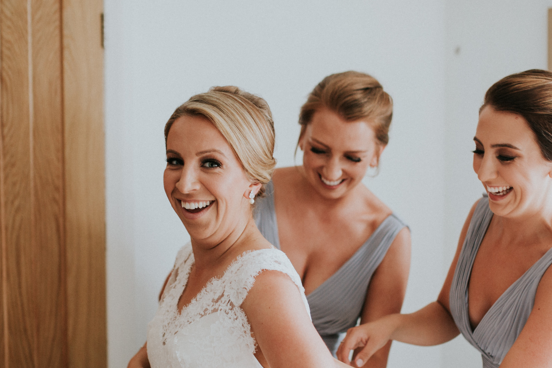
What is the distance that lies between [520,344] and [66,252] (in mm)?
1317

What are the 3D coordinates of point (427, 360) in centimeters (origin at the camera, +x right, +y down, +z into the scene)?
(70, 82, 295)

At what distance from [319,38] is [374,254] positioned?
1.00 m

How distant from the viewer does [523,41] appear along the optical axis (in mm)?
2727

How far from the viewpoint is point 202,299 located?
4.31 ft

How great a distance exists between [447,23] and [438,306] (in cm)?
161

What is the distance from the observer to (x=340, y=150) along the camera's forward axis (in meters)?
1.81

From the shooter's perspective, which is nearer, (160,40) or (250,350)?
(250,350)

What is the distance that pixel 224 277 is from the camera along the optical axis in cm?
128

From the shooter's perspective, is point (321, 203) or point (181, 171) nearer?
point (181, 171)

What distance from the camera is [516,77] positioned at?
1474 mm

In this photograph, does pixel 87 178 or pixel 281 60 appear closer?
pixel 87 178

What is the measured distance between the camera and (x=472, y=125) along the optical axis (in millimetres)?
2891

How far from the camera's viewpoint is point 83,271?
6.55ft

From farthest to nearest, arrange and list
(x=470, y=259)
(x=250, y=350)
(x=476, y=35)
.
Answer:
(x=476, y=35) > (x=470, y=259) > (x=250, y=350)

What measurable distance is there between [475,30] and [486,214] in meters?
1.41

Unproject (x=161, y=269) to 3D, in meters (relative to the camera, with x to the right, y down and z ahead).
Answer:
(-0.38, 0.28, 2.11)

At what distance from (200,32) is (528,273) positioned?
1.29 meters

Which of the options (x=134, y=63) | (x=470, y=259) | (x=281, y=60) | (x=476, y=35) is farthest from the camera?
(x=476, y=35)

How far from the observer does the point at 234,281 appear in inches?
48.7

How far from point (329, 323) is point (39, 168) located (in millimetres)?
978

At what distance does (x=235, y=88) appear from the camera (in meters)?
1.45

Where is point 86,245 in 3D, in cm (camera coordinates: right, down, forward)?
(-59, 19, 200)
